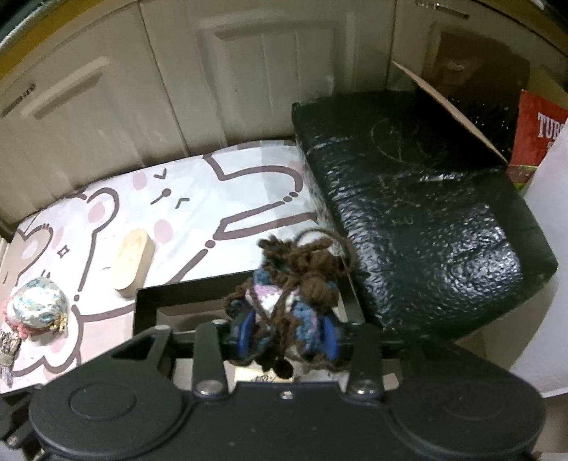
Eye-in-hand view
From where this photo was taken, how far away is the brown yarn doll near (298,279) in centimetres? Roughly 12.9 centimetres
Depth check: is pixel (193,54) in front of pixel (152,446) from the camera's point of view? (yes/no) No
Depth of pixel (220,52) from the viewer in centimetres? Roughly 28.6 centimetres
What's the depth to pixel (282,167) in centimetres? Roughly 39.3 centimetres
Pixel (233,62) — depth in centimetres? Roughly 30.4 centimetres
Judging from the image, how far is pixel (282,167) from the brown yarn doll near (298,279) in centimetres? Roughly 29.8 centimetres
